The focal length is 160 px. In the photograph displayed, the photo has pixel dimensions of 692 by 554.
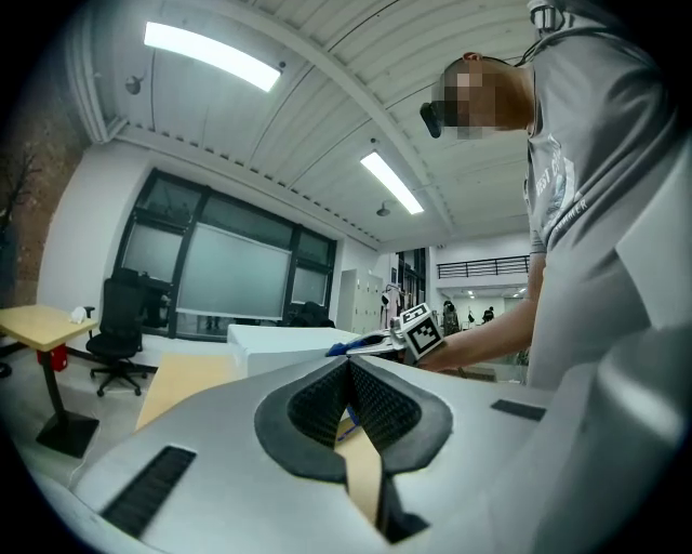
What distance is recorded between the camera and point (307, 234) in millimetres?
3305

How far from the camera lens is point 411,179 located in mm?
2036

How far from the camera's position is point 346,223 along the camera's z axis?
3.461 meters

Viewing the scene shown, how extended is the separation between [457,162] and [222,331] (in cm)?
404.0

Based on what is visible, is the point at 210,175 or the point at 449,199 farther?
the point at 449,199

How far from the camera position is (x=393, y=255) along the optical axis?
4958mm

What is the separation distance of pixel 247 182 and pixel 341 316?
2.792 metres

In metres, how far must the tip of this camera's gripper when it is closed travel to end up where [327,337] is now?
0.470

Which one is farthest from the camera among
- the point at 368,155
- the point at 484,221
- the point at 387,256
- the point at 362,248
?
the point at 387,256

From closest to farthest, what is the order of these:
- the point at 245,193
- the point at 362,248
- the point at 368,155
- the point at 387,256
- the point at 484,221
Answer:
the point at 368,155 < the point at 245,193 < the point at 484,221 < the point at 362,248 < the point at 387,256

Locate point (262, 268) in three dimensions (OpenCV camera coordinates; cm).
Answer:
(-145.0, -12.6, 258.9)

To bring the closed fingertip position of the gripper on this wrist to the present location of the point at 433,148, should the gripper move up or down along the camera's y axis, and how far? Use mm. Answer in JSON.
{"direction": "up", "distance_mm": 1530}

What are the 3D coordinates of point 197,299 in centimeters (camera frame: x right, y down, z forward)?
(-213.7, 32.7, 182.8)

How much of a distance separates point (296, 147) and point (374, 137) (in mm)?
955

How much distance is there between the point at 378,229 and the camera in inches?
144.59

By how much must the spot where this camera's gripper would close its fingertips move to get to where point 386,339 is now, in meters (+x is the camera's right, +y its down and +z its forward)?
(0.071, 0.075, 0.205)

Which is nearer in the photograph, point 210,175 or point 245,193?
point 210,175

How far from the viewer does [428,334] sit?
265 millimetres

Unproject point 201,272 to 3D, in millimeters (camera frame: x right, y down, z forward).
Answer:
(-2112, -60, 1902)

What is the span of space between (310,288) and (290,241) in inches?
39.73

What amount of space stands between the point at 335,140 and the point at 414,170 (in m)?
0.983

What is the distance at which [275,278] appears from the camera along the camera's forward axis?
2.742 meters

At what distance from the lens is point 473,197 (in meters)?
2.077

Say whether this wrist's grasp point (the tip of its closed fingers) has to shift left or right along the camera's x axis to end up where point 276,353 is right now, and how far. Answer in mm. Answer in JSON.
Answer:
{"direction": "left", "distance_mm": 154}

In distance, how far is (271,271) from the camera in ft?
8.898

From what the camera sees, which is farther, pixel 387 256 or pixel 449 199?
pixel 387 256

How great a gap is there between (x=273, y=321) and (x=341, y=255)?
1.890 meters
